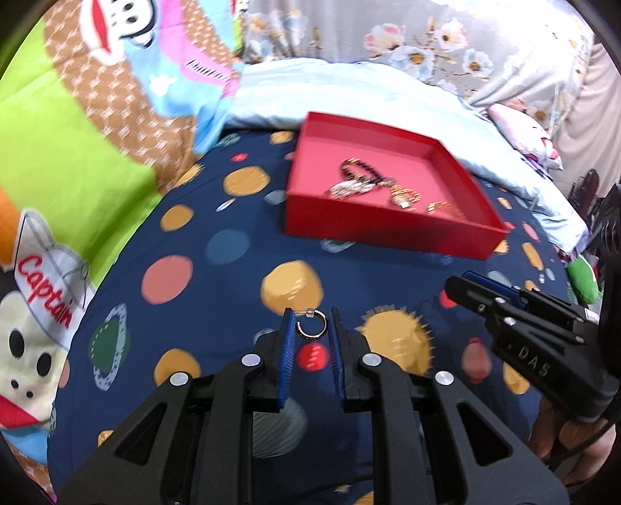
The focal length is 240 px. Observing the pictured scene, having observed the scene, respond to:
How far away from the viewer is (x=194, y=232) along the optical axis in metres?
0.212

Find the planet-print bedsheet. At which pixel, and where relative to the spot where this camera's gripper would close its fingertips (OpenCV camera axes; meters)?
(217, 248), offset (-0.083, -0.038, 0.071)

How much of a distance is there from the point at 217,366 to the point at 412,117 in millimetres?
602

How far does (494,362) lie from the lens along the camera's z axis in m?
0.155

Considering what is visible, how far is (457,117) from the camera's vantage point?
0.679 metres

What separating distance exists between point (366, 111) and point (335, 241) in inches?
14.21

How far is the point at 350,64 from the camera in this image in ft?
2.734

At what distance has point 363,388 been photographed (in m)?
0.065

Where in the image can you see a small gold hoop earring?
(311, 325)

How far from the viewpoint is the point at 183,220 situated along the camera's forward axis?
0.722 ft

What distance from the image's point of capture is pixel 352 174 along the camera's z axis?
0.940 ft

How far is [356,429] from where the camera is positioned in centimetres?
12.1

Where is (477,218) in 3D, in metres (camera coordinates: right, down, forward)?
(0.215, -0.044, 0.252)

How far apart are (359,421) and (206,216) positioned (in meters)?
0.225

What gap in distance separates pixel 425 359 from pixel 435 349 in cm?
1.4

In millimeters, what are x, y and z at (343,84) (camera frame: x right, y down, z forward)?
(101, -517, 601)

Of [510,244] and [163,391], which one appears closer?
[163,391]

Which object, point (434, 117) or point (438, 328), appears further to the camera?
point (434, 117)

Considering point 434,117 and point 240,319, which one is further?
point 434,117
